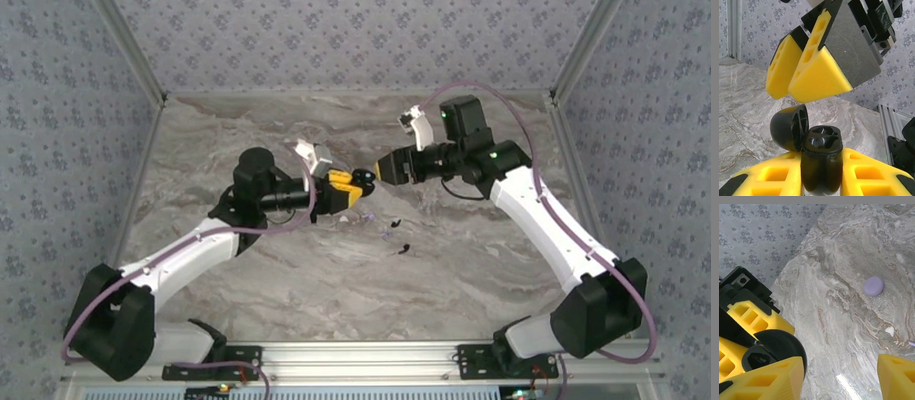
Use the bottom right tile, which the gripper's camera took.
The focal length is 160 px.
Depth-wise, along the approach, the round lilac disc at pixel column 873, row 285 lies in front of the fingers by 11 in.
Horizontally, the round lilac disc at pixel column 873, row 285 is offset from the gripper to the right.
